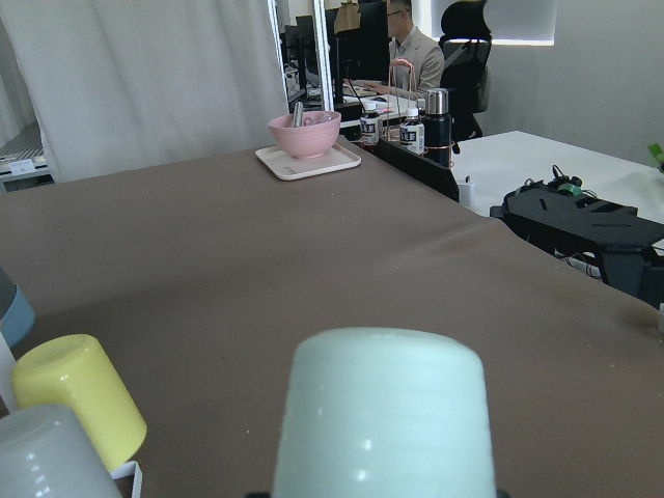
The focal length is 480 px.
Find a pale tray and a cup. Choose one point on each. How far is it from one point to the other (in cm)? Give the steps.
Pale tray: pixel (288, 168), depth ≈ 121.6 cm
Cup: pixel (67, 370), depth ≈ 31.5 cm
Gap across the image ≈ 28.8 cm
Depth gap = 121.6 − 31.5 = 90.1 cm
Total distance = √(gap across the image² + depth gap²) = √(28.8² + 90.1²) = 94.6 cm
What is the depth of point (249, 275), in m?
0.74
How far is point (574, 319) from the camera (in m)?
0.56
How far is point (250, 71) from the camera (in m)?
1.92
